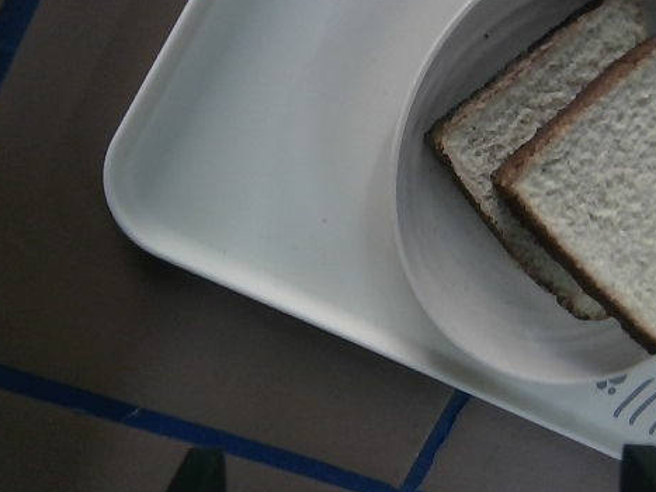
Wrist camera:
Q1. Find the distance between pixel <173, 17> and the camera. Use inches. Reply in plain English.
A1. From the lens, pixel <173, 17> is about 10.1 in away.

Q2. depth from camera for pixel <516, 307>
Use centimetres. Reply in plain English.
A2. From the lens, pixel <516, 307> is about 30.7 cm away.

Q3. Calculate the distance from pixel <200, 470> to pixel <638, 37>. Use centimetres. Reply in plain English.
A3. As the crow flies, pixel <200, 470> to pixel <638, 37> is 24.0 cm.

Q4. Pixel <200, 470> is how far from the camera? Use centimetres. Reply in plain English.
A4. Pixel <200, 470> has a depth from the camera of 13.7 cm.

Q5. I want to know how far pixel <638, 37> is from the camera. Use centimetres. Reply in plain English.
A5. The distance between the lens and pixel <638, 37> is 26.2 cm.

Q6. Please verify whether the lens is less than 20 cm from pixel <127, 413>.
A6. nope

